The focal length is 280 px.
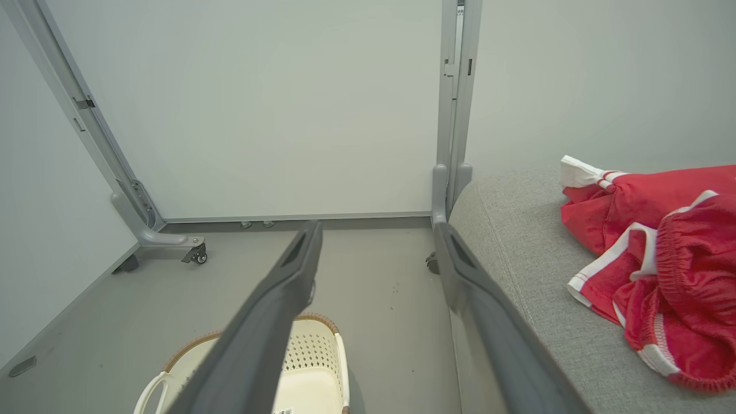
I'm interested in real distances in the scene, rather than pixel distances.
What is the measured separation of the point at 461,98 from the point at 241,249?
838mm

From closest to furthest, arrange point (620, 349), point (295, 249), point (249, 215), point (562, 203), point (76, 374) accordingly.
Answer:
point (295, 249) < point (620, 349) < point (562, 203) < point (76, 374) < point (249, 215)

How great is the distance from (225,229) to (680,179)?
1199 mm

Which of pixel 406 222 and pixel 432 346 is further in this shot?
pixel 406 222

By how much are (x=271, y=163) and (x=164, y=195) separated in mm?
441

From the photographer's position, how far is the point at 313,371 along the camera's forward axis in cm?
59.3

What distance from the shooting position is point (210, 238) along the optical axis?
3.437 feet

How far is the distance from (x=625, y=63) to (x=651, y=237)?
0.666 m

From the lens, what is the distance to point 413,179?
850 millimetres

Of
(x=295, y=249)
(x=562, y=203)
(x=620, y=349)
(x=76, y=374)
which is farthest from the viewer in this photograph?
(x=76, y=374)

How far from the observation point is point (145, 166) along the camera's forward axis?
904mm

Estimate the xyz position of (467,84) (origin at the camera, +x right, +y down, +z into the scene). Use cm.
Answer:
(24.4, -35.8, 68.9)

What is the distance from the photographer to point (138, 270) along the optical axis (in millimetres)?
935

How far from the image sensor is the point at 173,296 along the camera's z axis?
821 mm

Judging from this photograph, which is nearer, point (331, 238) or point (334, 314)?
point (334, 314)

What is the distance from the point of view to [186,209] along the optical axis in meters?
0.992

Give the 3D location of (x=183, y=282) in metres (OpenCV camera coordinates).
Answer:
(-0.582, 0.170, 0.870)

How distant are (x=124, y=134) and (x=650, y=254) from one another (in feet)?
3.989

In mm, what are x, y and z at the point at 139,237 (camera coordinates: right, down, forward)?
(-753, 30, 900)

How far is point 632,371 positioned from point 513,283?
0.429 feet

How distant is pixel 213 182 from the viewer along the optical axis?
919 millimetres

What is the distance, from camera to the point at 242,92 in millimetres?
746

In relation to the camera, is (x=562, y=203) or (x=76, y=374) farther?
(x=76, y=374)
